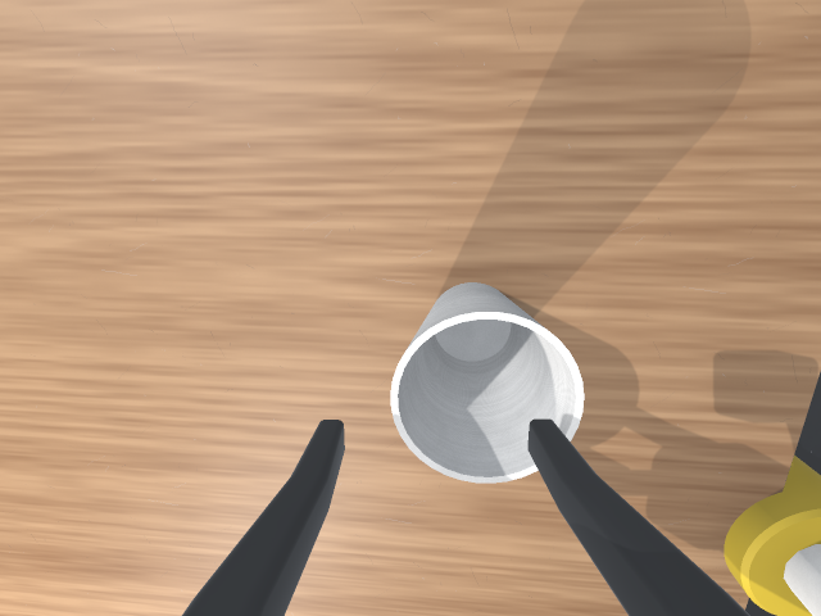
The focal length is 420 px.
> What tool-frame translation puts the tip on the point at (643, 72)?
11.0 cm right, 14.3 cm up, 10.2 cm forward
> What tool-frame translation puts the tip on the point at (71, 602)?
29.9 cm left, 25.1 cm down, 16.5 cm forward
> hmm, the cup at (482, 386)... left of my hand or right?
right
